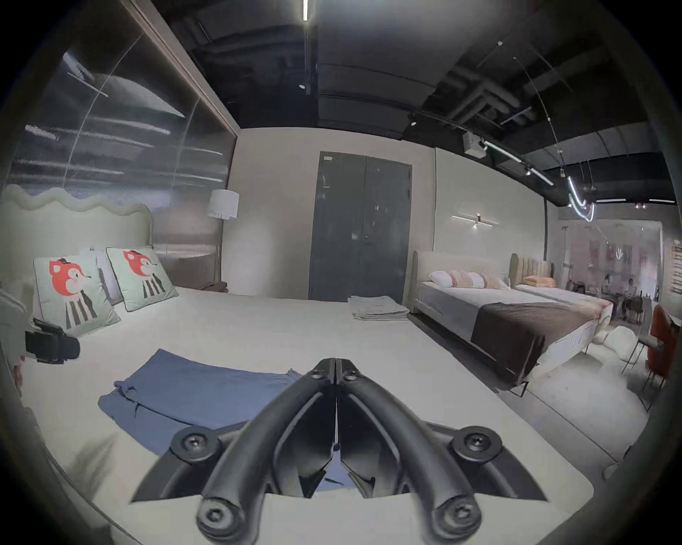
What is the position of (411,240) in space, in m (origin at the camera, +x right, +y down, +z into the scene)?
(1.072, -0.500, 2.943)

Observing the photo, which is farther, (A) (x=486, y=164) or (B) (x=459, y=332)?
(A) (x=486, y=164)

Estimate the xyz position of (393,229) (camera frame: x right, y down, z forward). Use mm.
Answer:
(774, -662, 2897)

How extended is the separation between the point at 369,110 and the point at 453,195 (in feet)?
6.318

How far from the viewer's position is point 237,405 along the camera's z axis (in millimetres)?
340

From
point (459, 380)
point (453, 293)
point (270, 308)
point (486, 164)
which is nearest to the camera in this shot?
point (459, 380)

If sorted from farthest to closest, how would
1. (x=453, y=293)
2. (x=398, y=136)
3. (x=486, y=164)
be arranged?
(x=486, y=164), (x=398, y=136), (x=453, y=293)

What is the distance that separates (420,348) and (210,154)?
9.774 ft

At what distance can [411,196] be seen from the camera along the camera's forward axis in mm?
2866

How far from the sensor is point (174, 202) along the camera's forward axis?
150.1 centimetres

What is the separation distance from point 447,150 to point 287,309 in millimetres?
3706

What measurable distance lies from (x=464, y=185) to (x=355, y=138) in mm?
2033

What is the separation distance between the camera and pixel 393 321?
100.4 centimetres

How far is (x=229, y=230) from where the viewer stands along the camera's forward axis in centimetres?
265.1

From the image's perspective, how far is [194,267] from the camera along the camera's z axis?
198.7 cm

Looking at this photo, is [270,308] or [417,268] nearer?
[270,308]

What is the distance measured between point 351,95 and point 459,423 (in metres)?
2.919

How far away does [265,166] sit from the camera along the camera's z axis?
260.9 centimetres

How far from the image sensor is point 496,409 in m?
0.333

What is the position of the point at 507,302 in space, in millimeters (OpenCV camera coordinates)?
(1631, 289, 1527)

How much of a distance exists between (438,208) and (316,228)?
6.455ft

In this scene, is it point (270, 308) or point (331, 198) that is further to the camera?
point (331, 198)

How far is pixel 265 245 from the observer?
2736 mm
